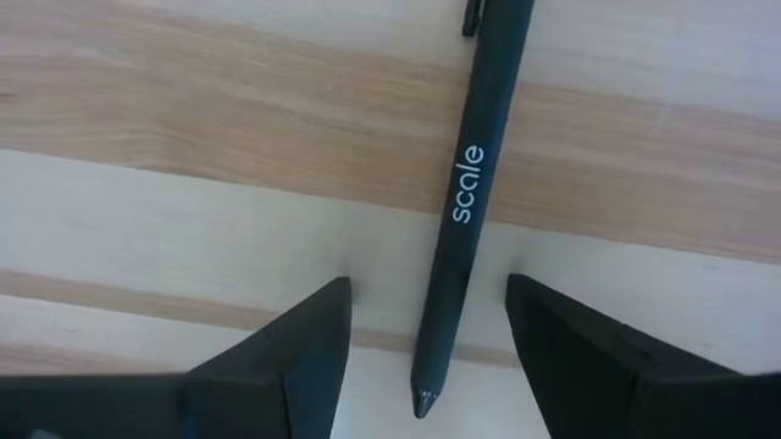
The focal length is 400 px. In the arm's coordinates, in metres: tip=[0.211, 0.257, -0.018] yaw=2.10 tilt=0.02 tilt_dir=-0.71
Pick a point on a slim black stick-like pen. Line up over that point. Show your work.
Slim black stick-like pen: pixel (503, 26)
Going straight down, the gripper lands at: (429, 288)
Gap right in the picture ≈ 0.013 m
Gap up in the picture ≈ 0.065 m
Picture right, in the arm's axes = (cos(yaw), sin(yaw)) = (cos(2.10), sin(2.10)) = (-0.505, 0.863)
Picture up, in the arm's axes = (-sin(yaw), cos(yaw)) = (-0.863, -0.505)
Move = gap right × picture right + gap up × picture up = 0.013 × (-0.505, 0.863) + 0.065 × (-0.863, -0.505) = (-0.063, -0.022) m
Goal = tip + move = (0.211, 0.257) + (-0.063, -0.022) = (0.148, 0.235) m
Length of the move = √((-0.063)² + (-0.022)²) = 0.067 m
Lined up already (within 0.02 m)? 0.067 ≥ 0.02, so no
